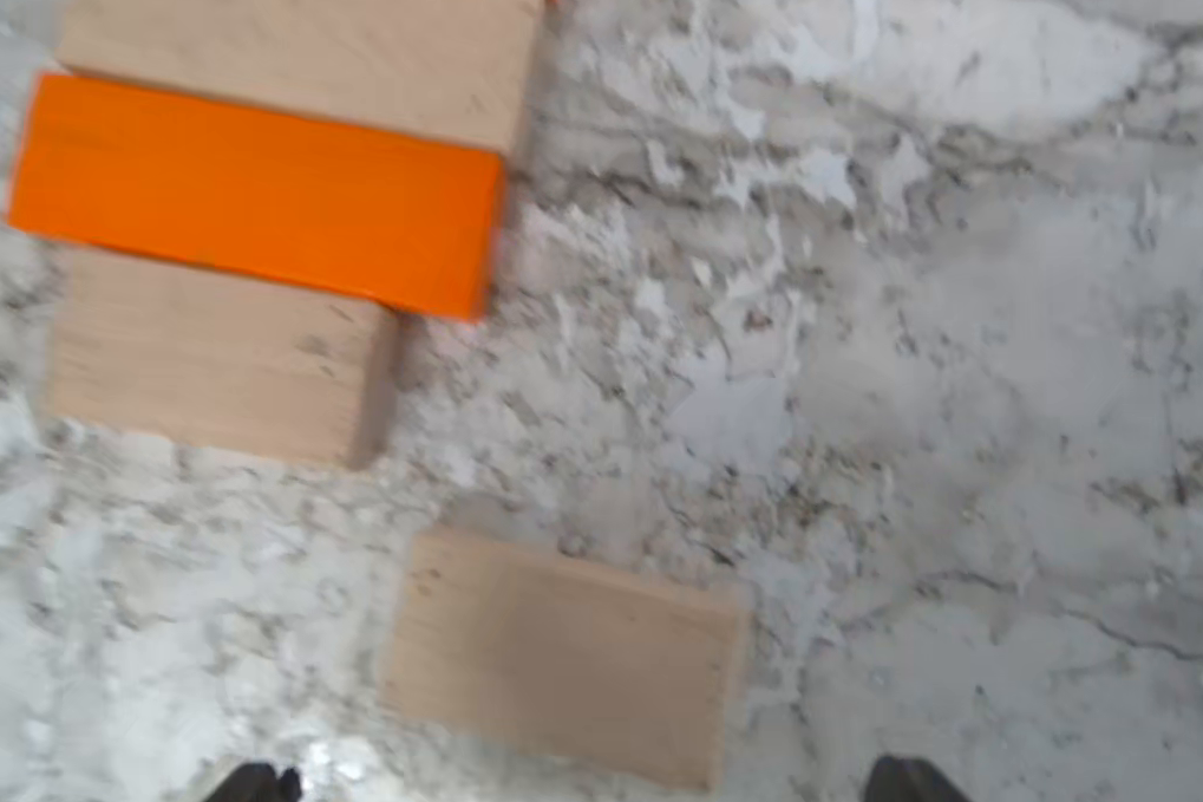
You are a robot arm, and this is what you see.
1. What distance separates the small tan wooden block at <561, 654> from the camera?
Close to 0.13 m.
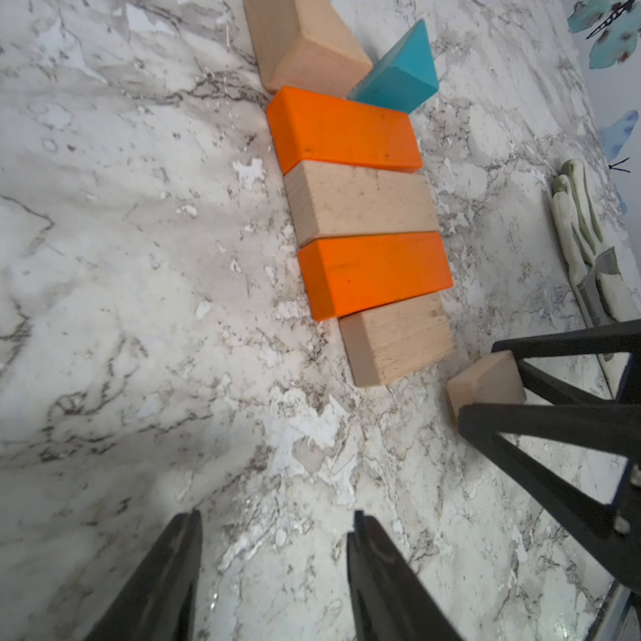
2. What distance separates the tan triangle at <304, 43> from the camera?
Close to 0.14 m.
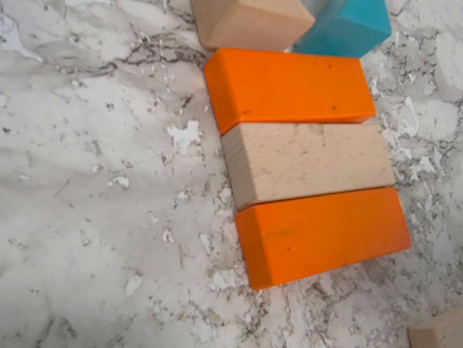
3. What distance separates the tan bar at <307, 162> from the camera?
Close to 0.18 m.
